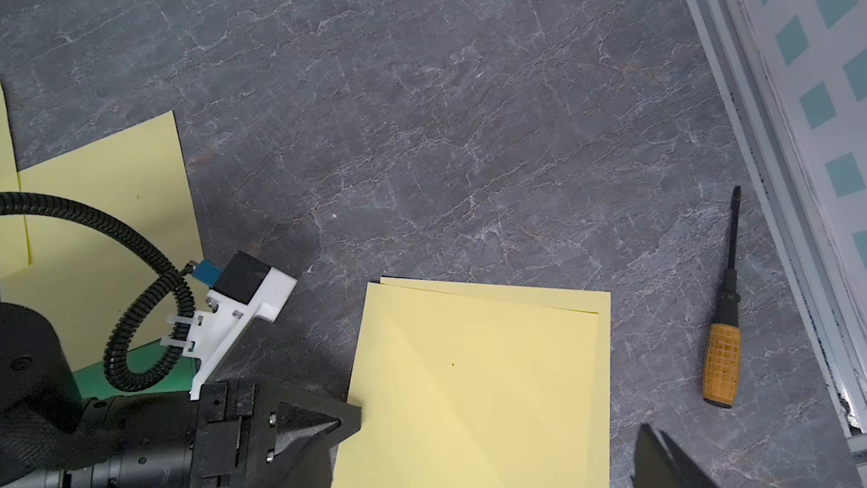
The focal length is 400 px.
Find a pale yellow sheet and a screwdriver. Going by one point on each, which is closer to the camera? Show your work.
Pale yellow sheet: at (86, 277), depth ≈ 35.9 cm
Screwdriver: at (722, 356), depth ≈ 29.6 cm
Compare the depths: 29.6 < 35.9
Closer: screwdriver
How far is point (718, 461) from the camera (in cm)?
30.1
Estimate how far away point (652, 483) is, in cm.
8.3
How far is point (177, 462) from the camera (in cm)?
22.2
